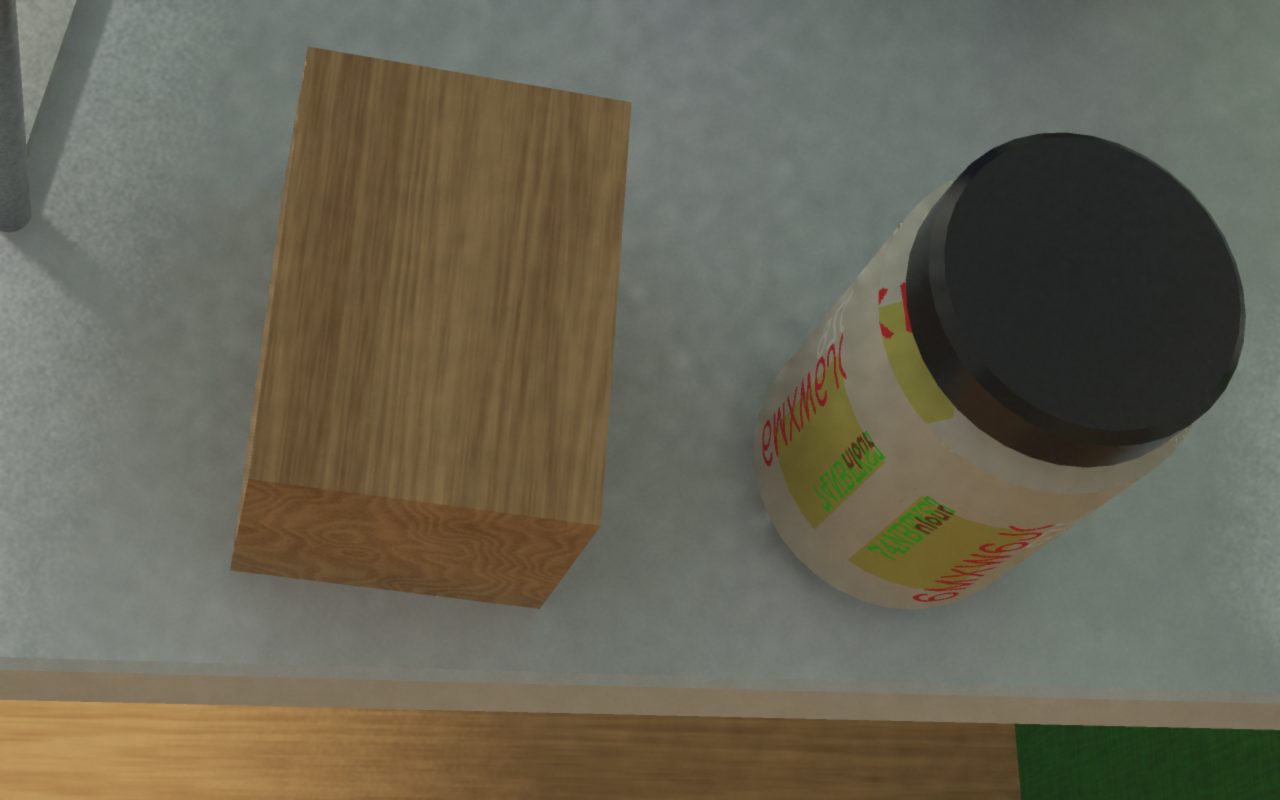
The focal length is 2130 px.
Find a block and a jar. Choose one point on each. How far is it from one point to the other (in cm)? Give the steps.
Block: pixel (436, 334), depth ≈ 37.6 cm
Jar: pixel (999, 371), depth ≈ 34.6 cm
Offset across the image ≈ 9.5 cm
Depth offset = 37.6 − 34.6 = 3.0 cm
Straight-line distance = √(offset across the image² + depth offset²) = √(9.5² + 3.0²) = 10.0 cm
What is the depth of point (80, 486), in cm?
41.0
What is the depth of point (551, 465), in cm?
37.3
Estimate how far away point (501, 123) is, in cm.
39.4
